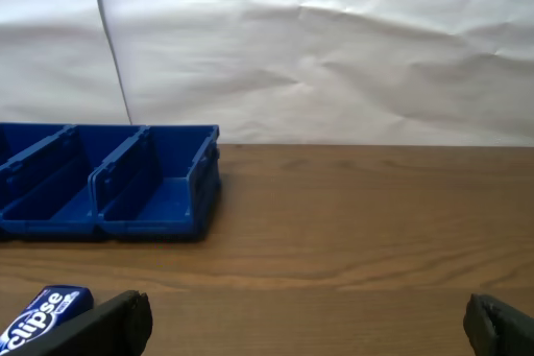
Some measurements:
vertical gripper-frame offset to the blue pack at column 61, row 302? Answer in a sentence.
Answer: In the gripper frame, the vertical correction needed to align with the blue pack at column 61, row 302 is 12.9 centimeters down.
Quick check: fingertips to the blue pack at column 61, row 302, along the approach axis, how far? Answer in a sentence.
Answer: Looking down the gripper's axis, the fingertips are behind the blue pack at column 61, row 302 by 11.6 centimeters.
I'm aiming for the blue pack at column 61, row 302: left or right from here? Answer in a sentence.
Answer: With the gripper as reference, the blue pack at column 61, row 302 sits to the left.
